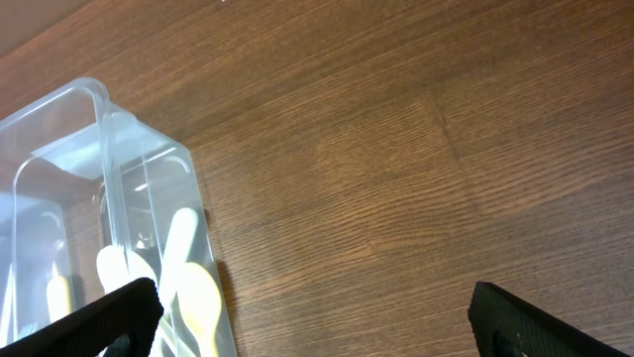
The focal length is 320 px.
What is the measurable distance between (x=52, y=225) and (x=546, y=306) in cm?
41.1

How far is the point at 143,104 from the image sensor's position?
1.026 ft

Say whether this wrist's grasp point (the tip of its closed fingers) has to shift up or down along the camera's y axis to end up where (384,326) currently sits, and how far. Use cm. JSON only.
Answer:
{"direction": "down", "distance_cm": 6.3}

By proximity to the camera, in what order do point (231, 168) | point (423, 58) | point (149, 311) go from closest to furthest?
point (149, 311) < point (423, 58) < point (231, 168)

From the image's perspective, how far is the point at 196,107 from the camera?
0.293 meters

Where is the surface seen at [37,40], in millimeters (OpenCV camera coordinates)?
(-336, -166, 386)

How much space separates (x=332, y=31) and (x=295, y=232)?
0.560ft

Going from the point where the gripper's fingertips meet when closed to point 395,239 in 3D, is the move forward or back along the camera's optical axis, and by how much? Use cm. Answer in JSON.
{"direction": "forward", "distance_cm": 12.4}

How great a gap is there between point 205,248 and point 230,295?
0.041 meters

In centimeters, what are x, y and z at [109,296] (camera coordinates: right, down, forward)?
(-5.0, 2.9, 7.7)

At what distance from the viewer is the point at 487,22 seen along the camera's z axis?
0.236m

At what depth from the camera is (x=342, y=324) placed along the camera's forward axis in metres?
0.216

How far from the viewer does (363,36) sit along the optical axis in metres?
0.263

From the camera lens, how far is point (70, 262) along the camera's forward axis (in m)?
0.293

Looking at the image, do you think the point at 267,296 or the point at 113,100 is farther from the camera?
the point at 113,100

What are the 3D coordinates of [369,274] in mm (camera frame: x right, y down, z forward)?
(38, 66, 219)

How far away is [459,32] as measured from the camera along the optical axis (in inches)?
9.46

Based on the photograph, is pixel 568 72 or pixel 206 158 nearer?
pixel 568 72

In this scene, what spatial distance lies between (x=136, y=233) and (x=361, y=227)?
7.57 inches

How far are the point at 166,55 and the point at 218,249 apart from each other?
0.203 m

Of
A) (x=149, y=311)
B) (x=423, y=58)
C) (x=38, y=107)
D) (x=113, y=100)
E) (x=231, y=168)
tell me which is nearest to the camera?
(x=149, y=311)

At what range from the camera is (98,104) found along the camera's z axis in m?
0.192

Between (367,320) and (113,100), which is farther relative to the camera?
(113,100)

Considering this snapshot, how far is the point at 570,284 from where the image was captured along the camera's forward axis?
0.187m

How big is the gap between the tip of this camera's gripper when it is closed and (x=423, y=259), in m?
0.139

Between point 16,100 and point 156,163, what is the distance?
0.775 feet

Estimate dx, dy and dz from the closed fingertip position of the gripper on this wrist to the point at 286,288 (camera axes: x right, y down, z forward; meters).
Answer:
(-0.020, 0.045, 0.137)
